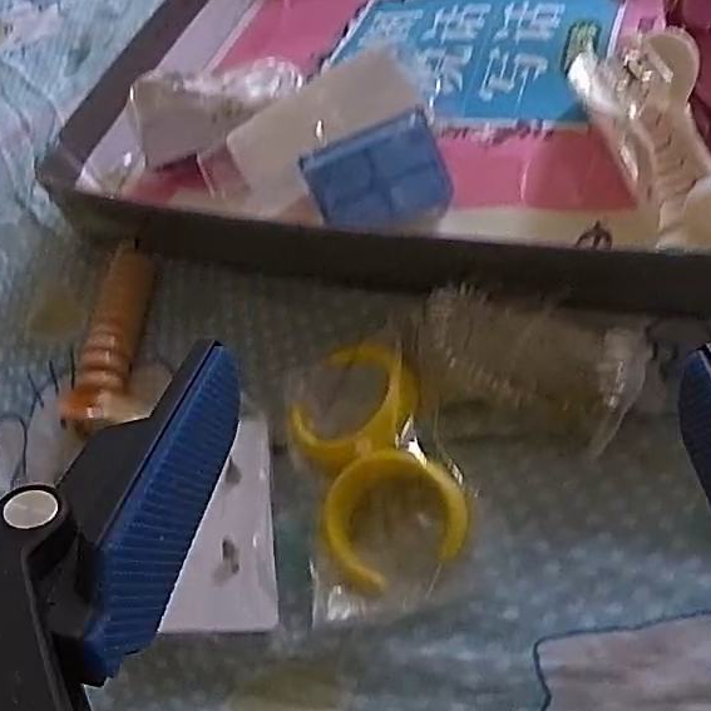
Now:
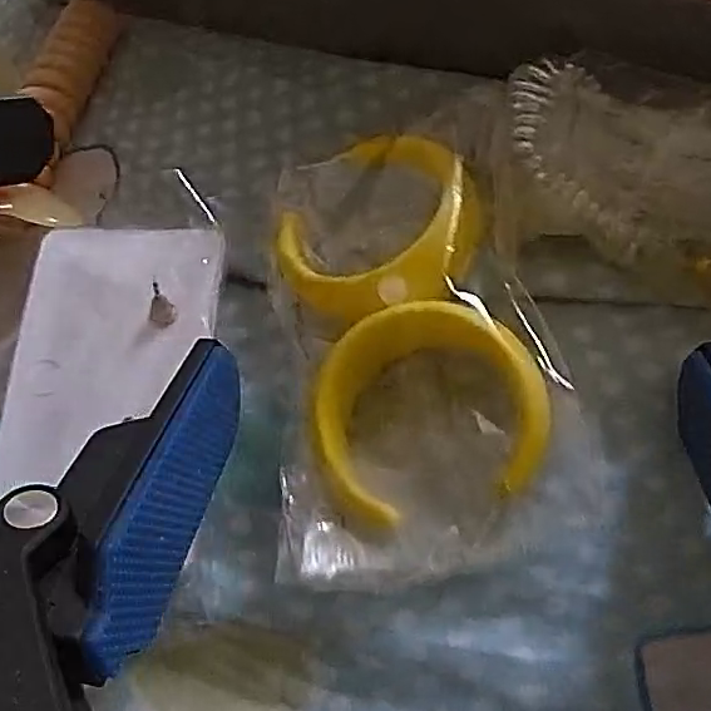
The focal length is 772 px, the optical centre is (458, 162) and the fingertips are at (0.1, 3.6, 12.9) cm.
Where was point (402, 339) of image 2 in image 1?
[372, 475]
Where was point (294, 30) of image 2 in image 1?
[283, 267]
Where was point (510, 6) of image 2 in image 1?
[425, 254]
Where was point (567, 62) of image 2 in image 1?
[465, 283]
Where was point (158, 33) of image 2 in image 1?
[184, 270]
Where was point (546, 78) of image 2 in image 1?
[450, 298]
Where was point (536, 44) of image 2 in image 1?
[445, 272]
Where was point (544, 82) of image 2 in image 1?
[449, 301]
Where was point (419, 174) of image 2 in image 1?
[375, 370]
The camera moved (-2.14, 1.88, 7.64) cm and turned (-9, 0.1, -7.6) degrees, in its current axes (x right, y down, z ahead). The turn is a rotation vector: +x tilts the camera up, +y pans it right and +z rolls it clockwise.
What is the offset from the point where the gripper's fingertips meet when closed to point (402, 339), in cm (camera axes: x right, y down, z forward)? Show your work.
In image 1: (372, 475)
Lens distortion: too large to triangulate
Estimated depth: about 11.7 cm
Right of the camera = (x - centre x) * depth / focal length = (402 - 458) * 11.7 / 772 = -0.8 cm
Down from the camera = (y - centre y) * depth / focal length = (339 - 162) * 11.7 / 772 = 2.7 cm
From the fingertips = (right, down, depth) - fingertips = (-0.8, 2.7, 11.7) - (0.1, 3.6, 12.9) = (-0.9, -0.9, -1.2) cm
Between the fingers? maybe
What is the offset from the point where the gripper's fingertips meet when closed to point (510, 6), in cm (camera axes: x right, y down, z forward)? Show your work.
In image 1: (425, 254)
Lens distortion: small
Without the rotation = (425, 254) rotated by (9, -0.1, 7.6) degrees = (420, 127)
Disparity in y = 127 - 6 = 121 px
Pixels from centre = 127 - 162 = -35 px
Depth = (focal length * move down - pixels from centre * move ahead) / disparity = (772 * 1.88 - (-35) * 7.64) / 121 = (1451.36 - (-267.4)) / 121 = 1718.76 / 121 = 14.2 cm
Right of the camera = (x - centre x) * depth / focal length = (510 - 458) * 14.2 / 772 = 1.0 cm
Down from the camera = (y - centre y) * depth / focal length = (6 - 162) * 14.2 / 772 = -2.9 cm
From the fingertips = (right, down, depth) - fingertips = (1.0, -2.9, 14.2) - (0.1, 3.6, 12.9) = (0.9, -6.5, 1.3) cm
Between the fingers? no
